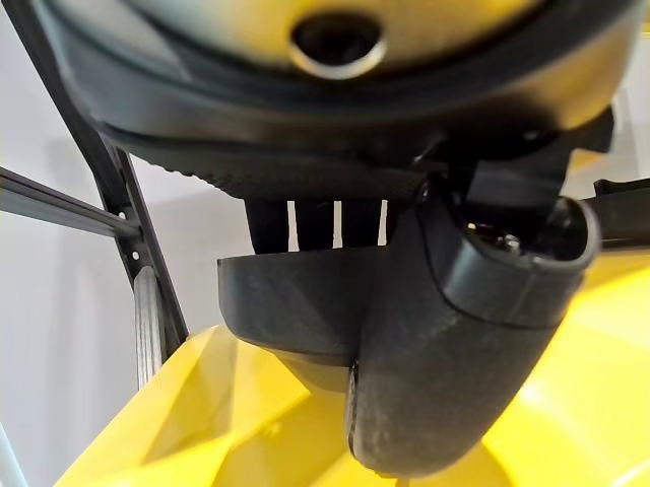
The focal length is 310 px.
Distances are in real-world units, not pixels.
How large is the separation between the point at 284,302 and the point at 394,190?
0.044m

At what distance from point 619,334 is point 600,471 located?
0.199 feet

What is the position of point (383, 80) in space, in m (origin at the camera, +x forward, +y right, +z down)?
(0.048, 0.007, -0.027)

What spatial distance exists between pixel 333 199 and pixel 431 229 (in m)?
0.034

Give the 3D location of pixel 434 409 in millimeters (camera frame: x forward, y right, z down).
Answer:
(71, 22, 35)

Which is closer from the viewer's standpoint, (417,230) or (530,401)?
(417,230)

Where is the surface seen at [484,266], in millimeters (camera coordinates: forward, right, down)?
(54, 26, 2)

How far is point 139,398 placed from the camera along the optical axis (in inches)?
6.31

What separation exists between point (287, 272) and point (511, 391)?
0.202 ft

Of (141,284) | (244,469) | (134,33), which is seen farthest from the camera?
(141,284)

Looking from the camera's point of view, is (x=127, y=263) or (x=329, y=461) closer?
(x=329, y=461)

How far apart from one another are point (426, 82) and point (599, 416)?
0.441ft

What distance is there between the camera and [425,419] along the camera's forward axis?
0.073 metres

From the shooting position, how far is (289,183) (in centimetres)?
7.2

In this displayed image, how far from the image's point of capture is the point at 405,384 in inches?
2.76

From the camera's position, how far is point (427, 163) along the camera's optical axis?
0.061 meters

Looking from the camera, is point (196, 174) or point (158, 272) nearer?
point (196, 174)

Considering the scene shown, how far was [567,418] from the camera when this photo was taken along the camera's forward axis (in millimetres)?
117

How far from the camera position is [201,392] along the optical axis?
0.154 m

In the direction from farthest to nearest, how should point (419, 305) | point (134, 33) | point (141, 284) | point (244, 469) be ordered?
point (141, 284)
point (244, 469)
point (419, 305)
point (134, 33)

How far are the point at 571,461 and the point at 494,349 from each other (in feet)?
0.290

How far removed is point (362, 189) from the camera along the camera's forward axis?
75 millimetres

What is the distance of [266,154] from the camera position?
5.8cm
